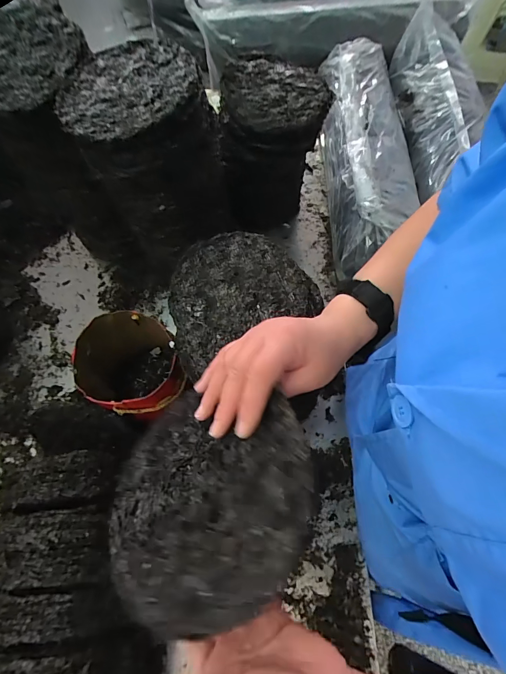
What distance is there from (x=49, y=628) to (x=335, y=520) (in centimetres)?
42.6

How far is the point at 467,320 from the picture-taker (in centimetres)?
21.0

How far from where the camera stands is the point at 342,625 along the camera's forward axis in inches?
21.41

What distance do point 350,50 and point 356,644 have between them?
1.311 m

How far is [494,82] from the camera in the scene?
6.684 feet

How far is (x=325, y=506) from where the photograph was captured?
2.041 feet

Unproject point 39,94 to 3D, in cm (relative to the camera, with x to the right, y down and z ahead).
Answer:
(-30.1, -34.1, 50.3)

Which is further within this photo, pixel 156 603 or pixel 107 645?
pixel 107 645

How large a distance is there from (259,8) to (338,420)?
1.154 metres

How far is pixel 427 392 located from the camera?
18.6cm

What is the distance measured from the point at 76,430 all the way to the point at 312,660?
0.474 metres

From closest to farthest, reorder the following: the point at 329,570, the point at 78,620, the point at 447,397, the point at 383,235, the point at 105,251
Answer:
the point at 447,397 → the point at 78,620 → the point at 329,570 → the point at 383,235 → the point at 105,251

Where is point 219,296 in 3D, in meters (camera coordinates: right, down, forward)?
(-0.048, -0.058, 0.509)

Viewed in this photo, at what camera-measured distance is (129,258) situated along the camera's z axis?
31.85 inches

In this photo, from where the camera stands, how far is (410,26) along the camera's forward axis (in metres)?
0.963

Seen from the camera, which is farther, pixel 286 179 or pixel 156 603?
pixel 286 179

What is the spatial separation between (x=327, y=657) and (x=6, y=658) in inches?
14.28

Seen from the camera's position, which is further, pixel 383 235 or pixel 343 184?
pixel 343 184

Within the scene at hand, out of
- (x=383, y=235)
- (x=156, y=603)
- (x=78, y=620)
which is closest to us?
(x=156, y=603)

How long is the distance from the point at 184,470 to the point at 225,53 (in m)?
1.131

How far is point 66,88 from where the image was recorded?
1.625 feet

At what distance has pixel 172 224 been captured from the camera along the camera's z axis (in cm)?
60.8

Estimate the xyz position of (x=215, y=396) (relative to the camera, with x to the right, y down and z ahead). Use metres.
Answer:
(-0.034, 0.053, 0.323)
